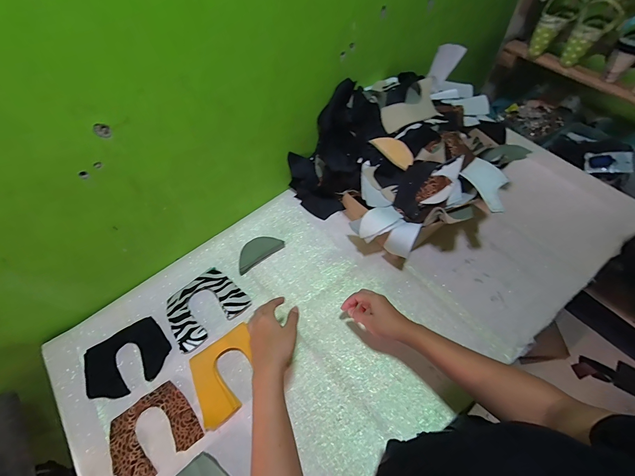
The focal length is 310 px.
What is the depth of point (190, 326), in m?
0.63
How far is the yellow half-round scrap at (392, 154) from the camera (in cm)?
62.0
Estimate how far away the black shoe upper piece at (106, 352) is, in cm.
59.6
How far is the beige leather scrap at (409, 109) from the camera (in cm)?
62.8
